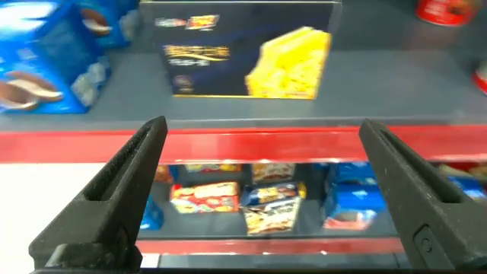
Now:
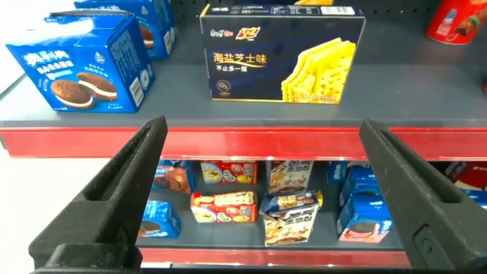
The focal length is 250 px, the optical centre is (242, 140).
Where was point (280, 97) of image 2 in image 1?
[247, 93]
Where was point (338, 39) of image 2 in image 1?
[307, 28]
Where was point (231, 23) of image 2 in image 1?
[182, 10]
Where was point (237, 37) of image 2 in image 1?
[187, 27]
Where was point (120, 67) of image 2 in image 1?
[57, 64]
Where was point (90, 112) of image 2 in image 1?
[35, 113]
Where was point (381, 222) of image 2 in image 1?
[364, 211]
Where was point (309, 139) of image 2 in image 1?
[279, 140]
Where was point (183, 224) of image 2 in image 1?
[165, 215]
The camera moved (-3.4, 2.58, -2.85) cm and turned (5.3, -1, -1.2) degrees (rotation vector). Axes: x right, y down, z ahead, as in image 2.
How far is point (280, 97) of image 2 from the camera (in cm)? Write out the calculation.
In image 1: (247, 93)
Lens distortion: small
With the camera's turn undone = (247, 93) rotated by (-5.3, 1, 1.2) degrees = (252, 117)
Disparity in x = 252 - 280 = -28 px
Pixels from centre = 252 - 242 = 10 px
Depth = (focal length * move right - pixels from centre * move ahead) / disparity = (250 * (-3.4) - 10 * (-2.85)) / (-28) = (-850 - (-28.5)) / (-28) = -821.5 / (-28) = 29.3 cm
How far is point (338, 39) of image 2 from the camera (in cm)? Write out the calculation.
In image 1: (307, 28)
Lens distortion: small
With the camera's turn undone = (307, 28) rotated by (-5.3, 1, 1.2) degrees = (311, 56)
Disparity in x = 311 - 338 = -27 px
Pixels from centre = 311 - 242 = 69 px
Depth = (focal length * move right - pixels from centre * move ahead) / disparity = (250 * (-3.4) - 69 * (-2.85)) / (-27) = (-850 - (-196.65)) / (-27) = -653.35 / (-27) = 24.2 cm
